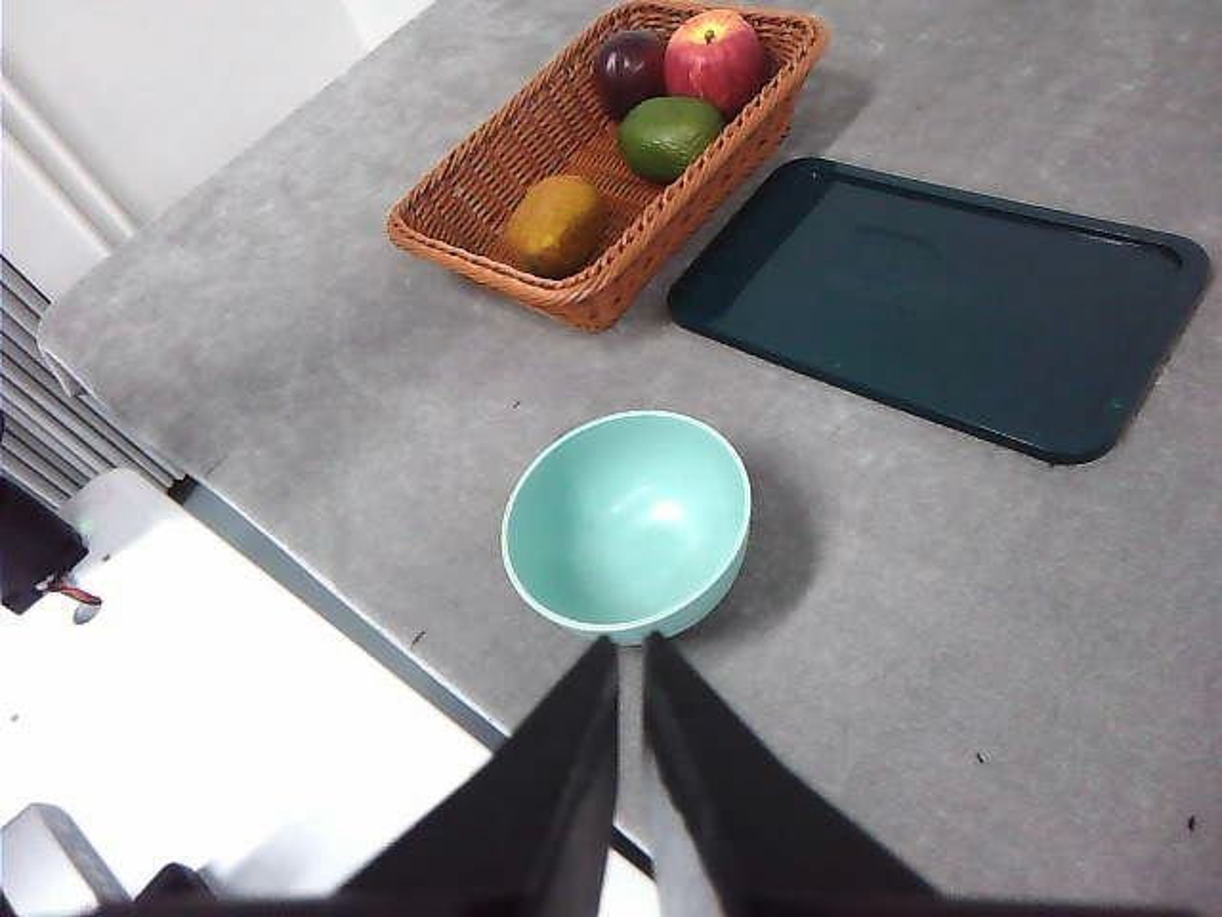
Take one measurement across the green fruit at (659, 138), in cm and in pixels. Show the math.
Physical span ≈ 6.1 cm
Opposite edges: (633, 167), (698, 97)
Span in pixels = √((698 - 633)² + (167 - 97)²) = 96 px
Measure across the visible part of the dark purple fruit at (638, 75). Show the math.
Physical span ≈ 5.2 cm
Opposite edges: (594, 75), (663, 75)
Span in pixels = 663 - 594 = 69 px
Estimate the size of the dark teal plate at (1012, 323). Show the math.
Physical span ≈ 26.7 cm
Opposite edges: (736, 214), (1158, 364)
Span in pixels = √((1158 - 736)² + (364 - 214)²) = 448 px
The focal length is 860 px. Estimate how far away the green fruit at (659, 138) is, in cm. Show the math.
Distance = focal length × physical span / span in pixels = 860 × 6.1 / 96 = 54.6 cm
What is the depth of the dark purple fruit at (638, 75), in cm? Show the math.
Distance = focal length × physical span / span in pixels = 860 × 5.2 / 69 = 64.8 cm
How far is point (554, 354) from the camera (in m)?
0.551
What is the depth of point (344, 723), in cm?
43.3
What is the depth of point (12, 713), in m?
0.488
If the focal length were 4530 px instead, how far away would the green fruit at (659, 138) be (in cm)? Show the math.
Distance = focal length × physical span / span in pixels = 4530 × 6.1 / 96 = 287.8 cm
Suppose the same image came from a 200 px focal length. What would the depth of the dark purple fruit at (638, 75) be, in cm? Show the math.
Distance = focal length × physical span / span in pixels = 200 × 5.2 / 69 = 15.1 cm
